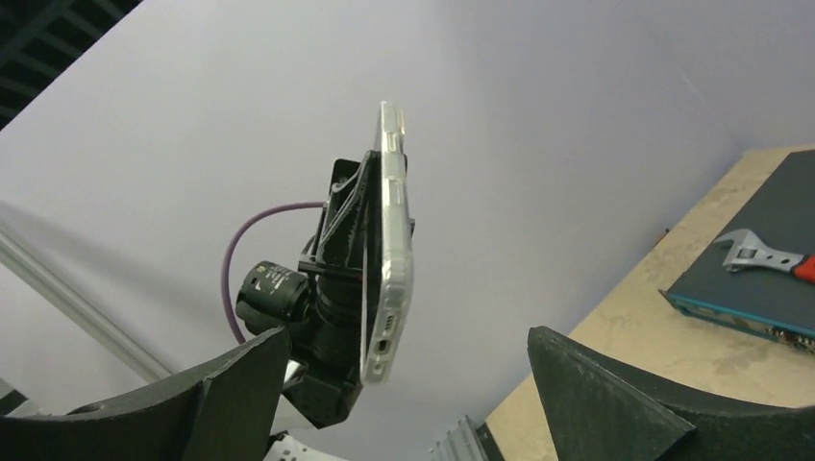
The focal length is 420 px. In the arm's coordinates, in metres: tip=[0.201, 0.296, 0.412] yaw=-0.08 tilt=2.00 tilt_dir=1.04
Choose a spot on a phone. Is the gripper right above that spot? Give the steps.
Phone: at (388, 249)
Going straight down, the gripper lands at: (410, 310)
Gap right in the picture ~ 0.011 m, after correcting for the viewing angle (in raw pixels, the point is left of the landing spot)
Gap up in the picture ~ -0.002 m
Picture right, in the arm's axes = (cos(yaw), sin(yaw)) = (cos(-0.08), sin(-0.08)) = (0.997, -0.080)
Picture up, in the arm's axes = (-sin(yaw), cos(yaw)) = (0.080, 0.997)
Move = gap right * picture right + gap up * picture up = 0.011 * (0.997, -0.080) + (-0.002) * (0.080, 0.997) = (0.011, -0.003) m
New position = tip + move = (0.201, 0.296) + (0.011, -0.003) = (0.212, 0.293) m
Distance to move = sqrt(0.011**2 + (-0.003)**2) = 0.011 m
Lined up (within 0.02 m)? 0.011 < 0.02, so yes
